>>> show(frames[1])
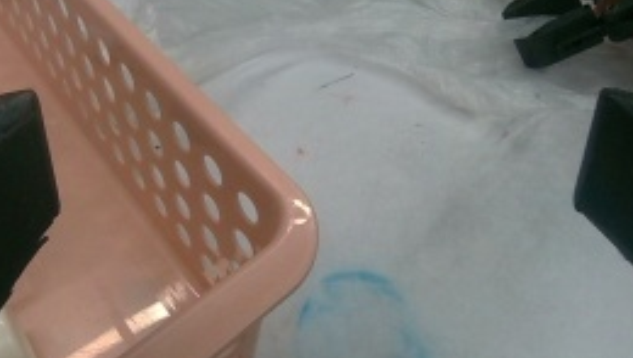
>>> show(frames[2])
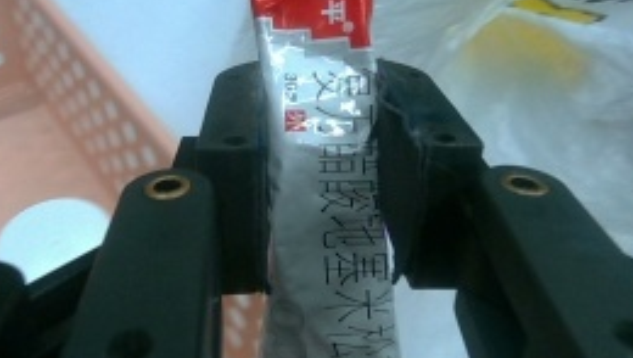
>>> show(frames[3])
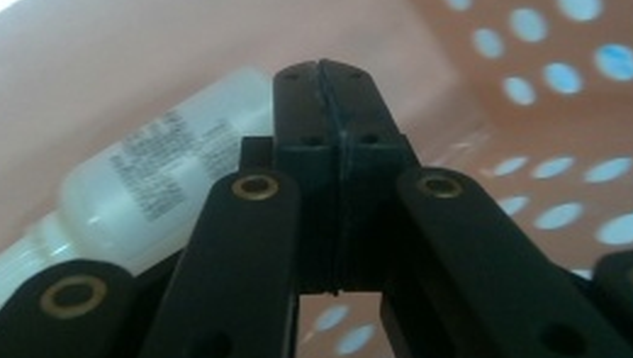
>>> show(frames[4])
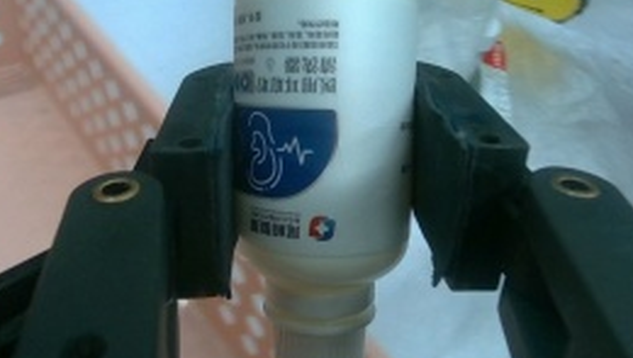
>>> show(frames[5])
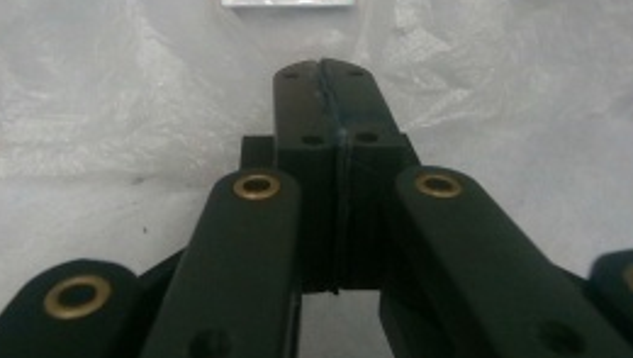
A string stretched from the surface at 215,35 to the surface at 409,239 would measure 3 in.
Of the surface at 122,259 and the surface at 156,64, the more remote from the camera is the surface at 156,64.
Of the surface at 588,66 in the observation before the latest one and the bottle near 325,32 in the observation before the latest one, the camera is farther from the surface at 588,66 in the observation before the latest one.
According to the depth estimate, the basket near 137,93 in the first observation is 6 in from the camera.
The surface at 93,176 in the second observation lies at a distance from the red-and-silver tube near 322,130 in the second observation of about 8 in.
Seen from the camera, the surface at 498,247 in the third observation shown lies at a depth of 3 in.
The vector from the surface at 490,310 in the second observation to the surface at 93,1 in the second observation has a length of 14 in.
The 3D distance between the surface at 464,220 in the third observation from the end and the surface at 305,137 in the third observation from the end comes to 1 in.
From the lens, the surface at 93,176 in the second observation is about 10 in away.
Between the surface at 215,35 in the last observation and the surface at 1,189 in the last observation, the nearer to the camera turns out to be the surface at 1,189 in the last observation.
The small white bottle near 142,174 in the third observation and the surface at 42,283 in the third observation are 2 in apart.
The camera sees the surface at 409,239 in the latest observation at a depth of 3 in.
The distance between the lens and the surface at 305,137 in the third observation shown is 3 in.
